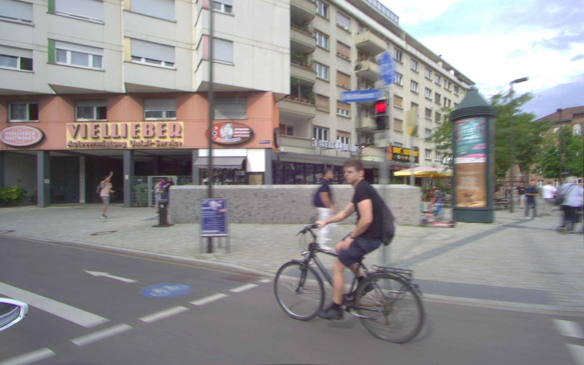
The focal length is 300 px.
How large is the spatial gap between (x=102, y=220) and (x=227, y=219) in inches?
365

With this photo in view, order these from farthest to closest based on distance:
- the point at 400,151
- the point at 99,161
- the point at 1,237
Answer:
the point at 400,151
the point at 99,161
the point at 1,237

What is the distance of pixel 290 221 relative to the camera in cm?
1120

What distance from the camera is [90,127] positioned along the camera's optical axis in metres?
18.9

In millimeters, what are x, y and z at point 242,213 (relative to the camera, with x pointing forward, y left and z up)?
(11300, 1870, -905)

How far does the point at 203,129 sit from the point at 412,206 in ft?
43.1

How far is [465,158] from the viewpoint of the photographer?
11903 millimetres

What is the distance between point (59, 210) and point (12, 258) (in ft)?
39.1

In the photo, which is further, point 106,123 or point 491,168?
point 106,123

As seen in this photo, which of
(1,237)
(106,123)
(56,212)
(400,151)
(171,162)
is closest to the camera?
(1,237)

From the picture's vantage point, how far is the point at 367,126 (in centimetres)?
2973

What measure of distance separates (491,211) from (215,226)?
1055 centimetres

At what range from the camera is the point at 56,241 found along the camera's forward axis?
29.9 ft

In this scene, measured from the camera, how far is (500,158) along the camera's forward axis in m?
18.0

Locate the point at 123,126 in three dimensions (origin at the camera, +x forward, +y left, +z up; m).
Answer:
(18.69, 10.57, 3.67)

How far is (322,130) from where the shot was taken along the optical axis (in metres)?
27.3

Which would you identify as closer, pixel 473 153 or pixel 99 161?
pixel 473 153

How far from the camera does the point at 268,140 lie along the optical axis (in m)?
18.4

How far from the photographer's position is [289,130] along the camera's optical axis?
2814 cm

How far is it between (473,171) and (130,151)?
18836mm

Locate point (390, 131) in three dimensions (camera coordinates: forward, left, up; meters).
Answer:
(5.24, -1.72, 0.95)

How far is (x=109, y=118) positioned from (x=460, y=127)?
24183 millimetres

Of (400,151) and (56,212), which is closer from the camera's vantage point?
(56,212)
